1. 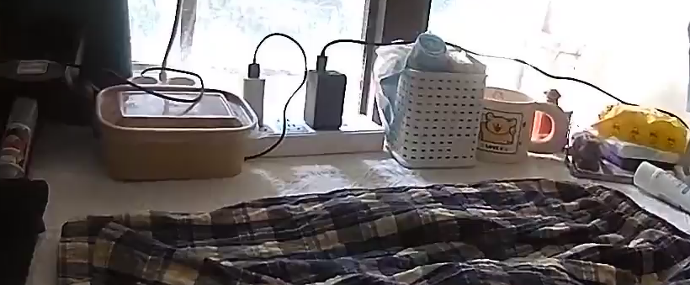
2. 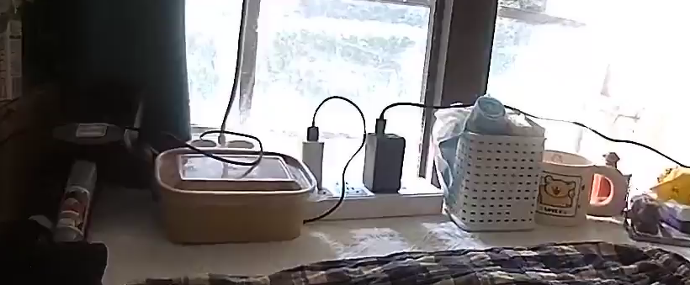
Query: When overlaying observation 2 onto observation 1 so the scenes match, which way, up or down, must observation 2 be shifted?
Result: up
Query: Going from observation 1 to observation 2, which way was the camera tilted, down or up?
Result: up
